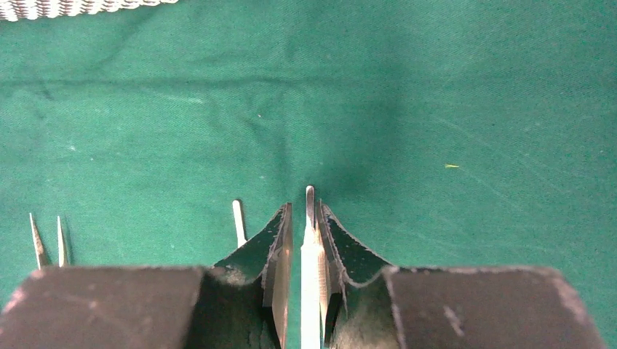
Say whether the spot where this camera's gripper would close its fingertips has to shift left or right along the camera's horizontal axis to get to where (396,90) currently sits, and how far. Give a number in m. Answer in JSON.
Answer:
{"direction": "right", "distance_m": 0.042}

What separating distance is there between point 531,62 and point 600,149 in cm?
4.9

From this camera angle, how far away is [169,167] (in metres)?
0.162

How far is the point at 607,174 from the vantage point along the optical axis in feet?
0.451

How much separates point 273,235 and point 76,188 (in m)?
0.136

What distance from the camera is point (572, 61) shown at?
128mm

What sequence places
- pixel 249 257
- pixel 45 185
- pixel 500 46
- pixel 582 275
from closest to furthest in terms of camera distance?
pixel 249 257 < pixel 500 46 < pixel 582 275 < pixel 45 185

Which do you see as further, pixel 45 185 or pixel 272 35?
pixel 45 185

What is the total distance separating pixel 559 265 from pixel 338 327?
143 mm

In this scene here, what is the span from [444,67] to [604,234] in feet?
0.353

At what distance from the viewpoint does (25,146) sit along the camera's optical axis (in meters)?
0.169

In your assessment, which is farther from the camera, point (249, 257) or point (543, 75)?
point (543, 75)

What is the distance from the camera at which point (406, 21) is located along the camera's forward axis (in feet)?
0.433

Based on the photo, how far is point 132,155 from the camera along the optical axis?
0.163m

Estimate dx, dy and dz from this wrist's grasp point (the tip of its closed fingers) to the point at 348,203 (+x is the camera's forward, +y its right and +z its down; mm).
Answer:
(6, 22, -3)

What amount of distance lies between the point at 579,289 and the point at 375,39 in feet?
0.509

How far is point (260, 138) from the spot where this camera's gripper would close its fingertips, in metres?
0.041

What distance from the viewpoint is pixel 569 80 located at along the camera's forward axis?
13.0 centimetres

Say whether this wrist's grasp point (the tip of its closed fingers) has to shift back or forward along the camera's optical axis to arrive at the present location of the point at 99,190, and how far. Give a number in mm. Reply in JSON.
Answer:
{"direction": "forward", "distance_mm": 21}

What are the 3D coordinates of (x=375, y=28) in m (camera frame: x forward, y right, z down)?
(0.134, 0.029, -0.063)

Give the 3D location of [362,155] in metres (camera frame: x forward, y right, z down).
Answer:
(0.148, 0.026, -0.009)

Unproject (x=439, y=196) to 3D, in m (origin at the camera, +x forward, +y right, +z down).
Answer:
(0.149, 0.063, 0.010)

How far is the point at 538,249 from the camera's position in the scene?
0.150m

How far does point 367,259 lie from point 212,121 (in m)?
0.106

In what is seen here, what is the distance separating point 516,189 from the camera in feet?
0.471

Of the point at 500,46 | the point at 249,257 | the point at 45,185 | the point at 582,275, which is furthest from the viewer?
the point at 45,185

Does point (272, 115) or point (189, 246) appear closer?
point (272, 115)
